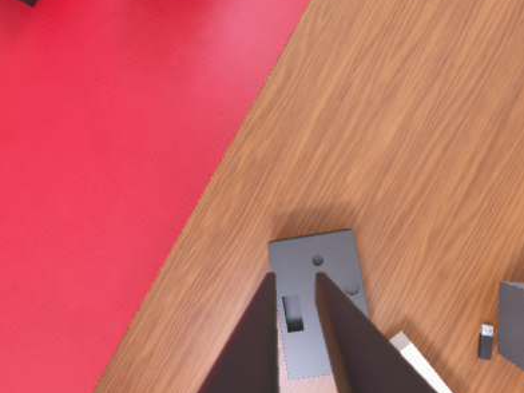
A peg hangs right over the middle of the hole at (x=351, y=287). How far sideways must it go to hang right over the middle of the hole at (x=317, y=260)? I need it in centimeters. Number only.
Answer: 5
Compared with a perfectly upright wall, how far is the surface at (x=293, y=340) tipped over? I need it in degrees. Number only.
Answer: 89
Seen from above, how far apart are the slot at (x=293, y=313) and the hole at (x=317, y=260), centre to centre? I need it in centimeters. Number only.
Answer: 7
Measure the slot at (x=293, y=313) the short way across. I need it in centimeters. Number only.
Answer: 2
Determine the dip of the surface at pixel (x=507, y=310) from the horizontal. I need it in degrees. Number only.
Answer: 90
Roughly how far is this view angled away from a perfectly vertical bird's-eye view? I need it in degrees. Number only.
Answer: 8
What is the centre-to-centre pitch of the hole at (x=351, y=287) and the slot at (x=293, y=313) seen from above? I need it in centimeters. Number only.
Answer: 7
